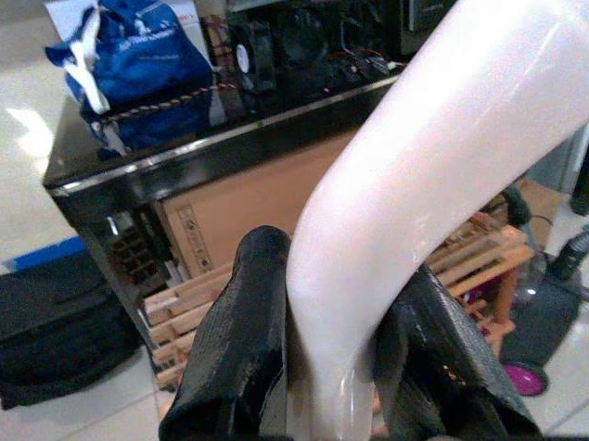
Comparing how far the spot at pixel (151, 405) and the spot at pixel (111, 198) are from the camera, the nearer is the spot at pixel (111, 198).
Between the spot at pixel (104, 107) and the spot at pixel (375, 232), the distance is 0.85 m.
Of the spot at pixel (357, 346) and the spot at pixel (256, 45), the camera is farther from the spot at pixel (256, 45).
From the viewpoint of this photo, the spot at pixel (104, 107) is 0.77 m away.
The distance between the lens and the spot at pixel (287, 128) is 0.62 m.
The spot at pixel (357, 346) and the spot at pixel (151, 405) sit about 1.08 m from each other.
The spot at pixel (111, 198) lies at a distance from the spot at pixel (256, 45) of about 0.35 m.
